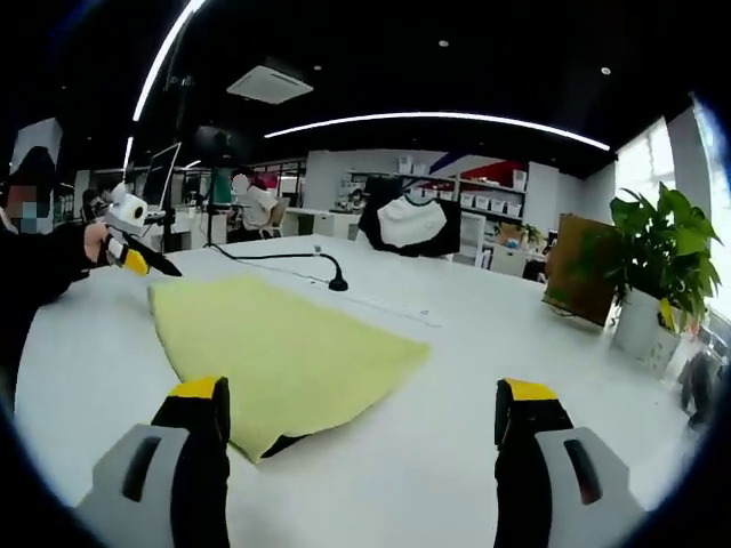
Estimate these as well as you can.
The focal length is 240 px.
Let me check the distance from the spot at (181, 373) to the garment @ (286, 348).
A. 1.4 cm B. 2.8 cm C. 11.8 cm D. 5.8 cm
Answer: C
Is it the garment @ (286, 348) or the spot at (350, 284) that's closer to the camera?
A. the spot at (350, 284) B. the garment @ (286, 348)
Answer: B
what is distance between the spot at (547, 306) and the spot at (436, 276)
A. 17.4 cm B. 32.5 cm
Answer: B
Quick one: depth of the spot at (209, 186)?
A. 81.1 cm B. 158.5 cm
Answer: B
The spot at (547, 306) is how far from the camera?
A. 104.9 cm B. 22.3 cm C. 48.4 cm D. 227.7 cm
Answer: C
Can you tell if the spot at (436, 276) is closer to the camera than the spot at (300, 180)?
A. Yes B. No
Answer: A
